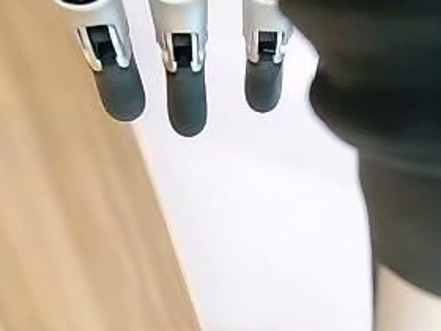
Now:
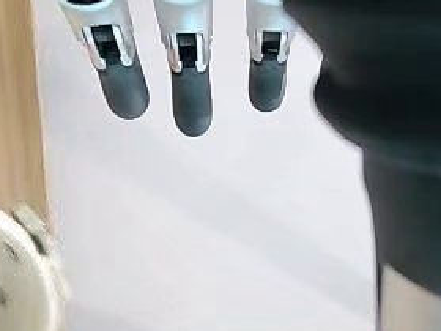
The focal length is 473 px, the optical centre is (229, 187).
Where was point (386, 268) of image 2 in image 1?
on the gripper
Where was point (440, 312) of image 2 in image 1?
on the gripper
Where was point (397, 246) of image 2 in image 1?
on the gripper
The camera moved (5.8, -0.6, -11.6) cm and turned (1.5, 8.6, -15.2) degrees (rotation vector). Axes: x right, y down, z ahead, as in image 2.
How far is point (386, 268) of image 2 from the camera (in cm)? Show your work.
Match in image 1: it moves with the camera, so can't triangulate
Estimated depth ≈ 6.7 cm
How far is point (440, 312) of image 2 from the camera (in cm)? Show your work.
Match in image 1: it moves with the camera, so can't triangulate
Estimated depth ≈ 6.3 cm
